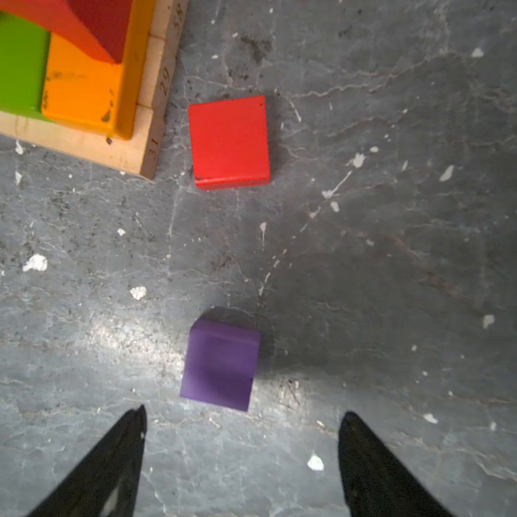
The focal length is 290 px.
> Looking at this photo's reflection in a mirror, which side of the picture is the orange block at [83, 85] on, left or right?
right
> From the camera's viewpoint, on which side of the orange block at [83, 85] is the purple cube at [219, 362] not located: right or left?
left
